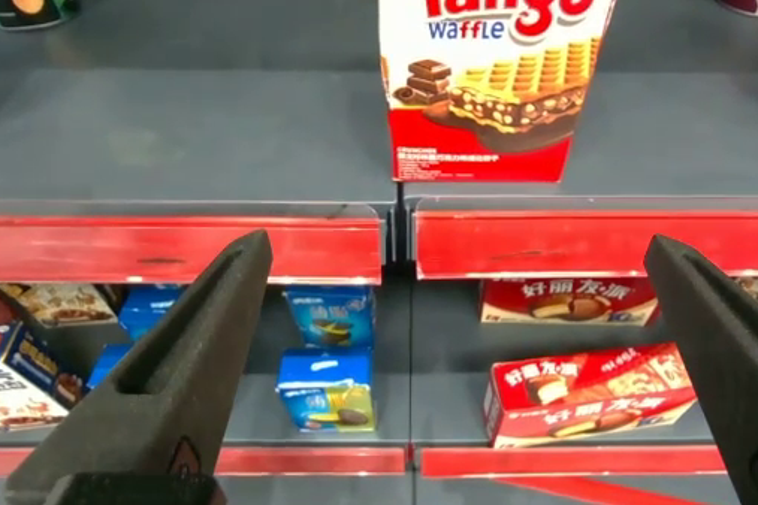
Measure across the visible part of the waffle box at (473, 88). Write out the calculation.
Real size ≈ 9.5 cm
Edge pixels: (384, 88), (586, 88)
Size in the image = 586 − 384 = 202 px
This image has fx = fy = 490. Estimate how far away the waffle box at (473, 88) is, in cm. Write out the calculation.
Depth = focal length × real size / size in the image = 490 × 9.5 / 202 = 23.0 cm
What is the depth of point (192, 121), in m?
0.331
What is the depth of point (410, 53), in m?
0.215
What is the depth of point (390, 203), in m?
0.272
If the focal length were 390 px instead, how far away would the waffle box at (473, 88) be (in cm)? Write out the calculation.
Depth = focal length × real size / size in the image = 390 × 9.5 / 202 = 18.3 cm
